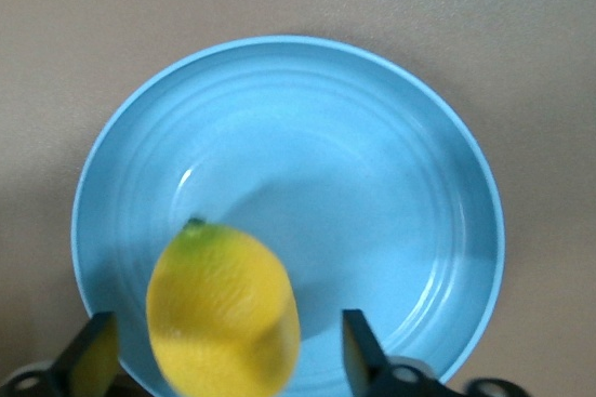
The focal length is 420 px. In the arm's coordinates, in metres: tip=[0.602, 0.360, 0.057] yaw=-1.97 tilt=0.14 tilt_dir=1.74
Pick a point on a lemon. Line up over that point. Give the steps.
Lemon: at (223, 317)
Where the gripper would land: (230, 319)
Gap right in the picture ≈ -0.003 m
Gap up in the picture ≈ 0.001 m
Picture right, in the arm's axes = (cos(yaw), sin(yaw)) = (cos(-1.97), sin(-1.97)) = (-0.389, -0.921)
Picture up, in the arm's axes = (-sin(yaw), cos(yaw)) = (0.921, -0.389)
Move = gap right × picture right + gap up × picture up = -0.003 × (-0.389, -0.921) + 0.001 × (0.921, -0.389) = (0.002, 0.002) m
Goal = tip + move = (0.602, 0.360) + (0.002, 0.002) = (0.604, 0.362) m
Length of the move = √(0.002² + 0.002²) = 0.003 m
Lined up before the move (within 0.02 m)? 0.003 < 0.02, so yes
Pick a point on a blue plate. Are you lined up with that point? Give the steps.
Blue plate: at (304, 143)
Where the gripper would land: (230, 319)
Gap right in the picture ≈ 0.028 m
Gap up in the picture ≈ 0.063 m
Picture right, in the arm's axes = (cos(yaw), sin(yaw)) = (cos(-1.97), sin(-1.97)) = (-0.389, -0.921)
Picture up, in the arm's axes = (-sin(yaw), cos(yaw)) = (0.921, -0.389)
Move = gap right × picture right + gap up × picture up = 0.028 × (-0.389, -0.921) + 0.063 × (0.921, -0.389) = (0.047, -0.050) m
Goal = tip + move = (0.602, 0.360) + (0.047, -0.050) = (0.649, 0.310) m
Length of the move = √(0.047² + (-0.050)²) = 0.069 m
Lined up (within 0.02 m)? 0.069 ≥ 0.02, so no
